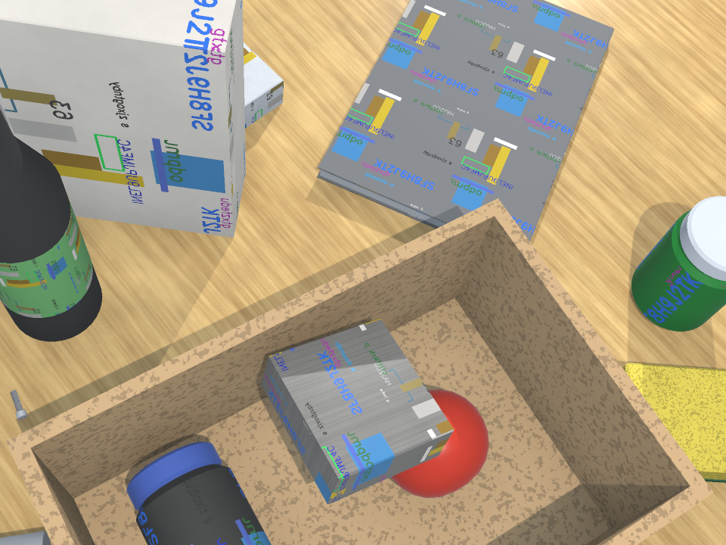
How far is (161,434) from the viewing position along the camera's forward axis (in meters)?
0.532

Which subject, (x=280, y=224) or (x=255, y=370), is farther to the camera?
(x=280, y=224)

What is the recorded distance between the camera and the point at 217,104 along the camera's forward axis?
1.632 feet

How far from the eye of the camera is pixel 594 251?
0.664m

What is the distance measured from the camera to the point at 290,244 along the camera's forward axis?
640 mm

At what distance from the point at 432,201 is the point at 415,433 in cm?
21.9

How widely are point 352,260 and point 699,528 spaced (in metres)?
0.291

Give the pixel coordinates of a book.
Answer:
(469, 109)

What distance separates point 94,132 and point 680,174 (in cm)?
44.2

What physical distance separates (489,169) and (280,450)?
10.21 inches

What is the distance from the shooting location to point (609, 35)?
741 mm

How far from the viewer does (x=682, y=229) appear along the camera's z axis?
0.576 m

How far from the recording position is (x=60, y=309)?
1.809ft

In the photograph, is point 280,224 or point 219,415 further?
point 280,224

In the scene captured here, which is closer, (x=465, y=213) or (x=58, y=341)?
(x=58, y=341)

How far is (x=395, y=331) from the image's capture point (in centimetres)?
61.5

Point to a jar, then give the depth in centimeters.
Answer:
(193, 501), 49.2 centimeters

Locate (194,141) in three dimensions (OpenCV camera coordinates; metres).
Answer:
(-0.100, -0.078, 0.532)

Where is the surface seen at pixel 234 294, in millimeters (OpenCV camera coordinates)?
(-88, 15, 618)
